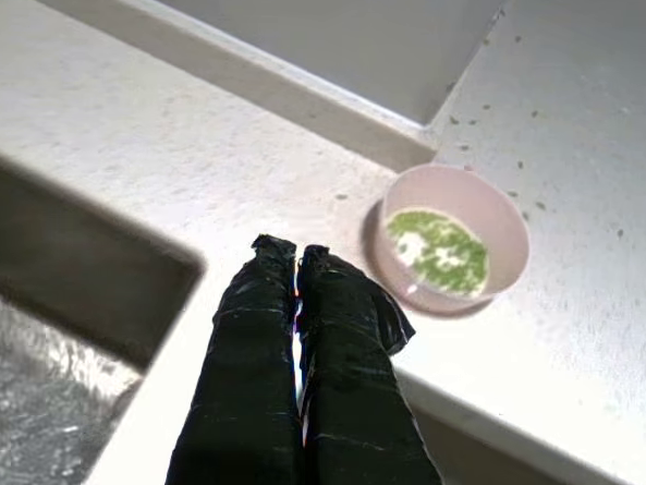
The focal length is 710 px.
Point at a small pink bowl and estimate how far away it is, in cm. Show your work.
Pixel: (435, 186)
Edge pixels: (383, 198), (510, 287)
Apparent size = √((510 - 383)² + (287 - 198)²) = 155 px
True size ≈ 12.0 cm
Distance = focal length · true size / apparent size = 710 · 12.0 / 155 = 55.0 cm
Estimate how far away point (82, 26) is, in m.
0.595
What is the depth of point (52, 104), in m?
0.556
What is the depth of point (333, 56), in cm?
54.6
